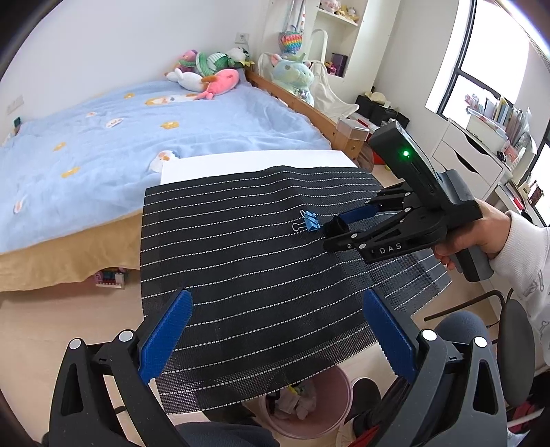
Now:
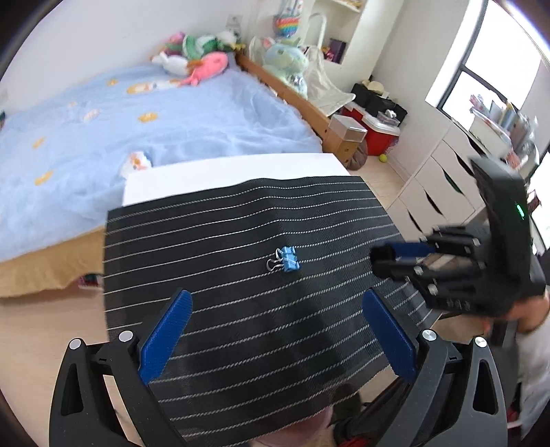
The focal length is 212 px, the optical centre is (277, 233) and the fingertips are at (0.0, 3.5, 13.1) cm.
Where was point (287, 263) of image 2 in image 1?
[309, 222]
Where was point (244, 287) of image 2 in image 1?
[273, 250]
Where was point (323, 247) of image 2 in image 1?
[340, 217]
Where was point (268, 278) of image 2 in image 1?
[293, 238]
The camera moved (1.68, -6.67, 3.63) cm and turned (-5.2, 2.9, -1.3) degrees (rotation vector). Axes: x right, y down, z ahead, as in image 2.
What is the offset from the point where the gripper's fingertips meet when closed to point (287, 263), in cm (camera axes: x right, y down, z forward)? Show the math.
Same point in image 1: (309, 222)
Lens distortion: small
Corrected for the turn = (309, 222) rotated by (5.2, -2.9, 1.3) degrees = (299, 203)
Parallax in y = 203 - 263 = -60 px
Pixels from centre = 203 - 233 = -30 px
Depth = (focal length · move down - pixels from centre · move ahead) / parallax = (212 · (-6.67) - (-30) · 3.63) / (-60) = (-1414.04 - (-108.9)) / (-60) = -1305.14 / (-60) = 21.8 cm
Right of the camera = (x - centre x) · depth / focal length = (287 - 277) · 21.8 / 212 = 1.0 cm
Down from the camera = (y - centre y) · depth / focal length = (263 - 233) · 21.8 / 212 = 3.1 cm
From the fingertips = (right, down, depth) - fingertips = (1.0, 3.1, 21.8) - (0.0, 3.5, 13.1) = (1.0, -0.4, 8.7) cm
Between the fingers? no
